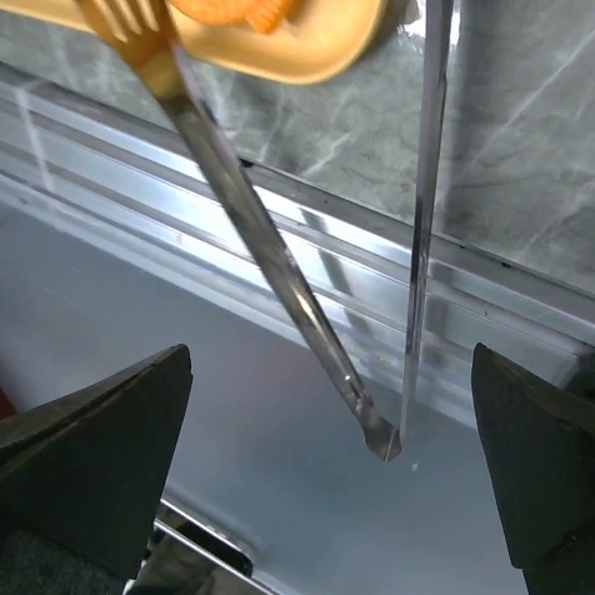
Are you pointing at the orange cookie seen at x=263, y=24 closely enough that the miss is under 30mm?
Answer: no
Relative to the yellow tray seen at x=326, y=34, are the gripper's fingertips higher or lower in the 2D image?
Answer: lower
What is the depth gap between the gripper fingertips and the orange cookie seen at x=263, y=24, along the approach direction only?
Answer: 89mm
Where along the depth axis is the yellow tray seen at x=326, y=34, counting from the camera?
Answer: 165mm
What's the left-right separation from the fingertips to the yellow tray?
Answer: 2mm to the left
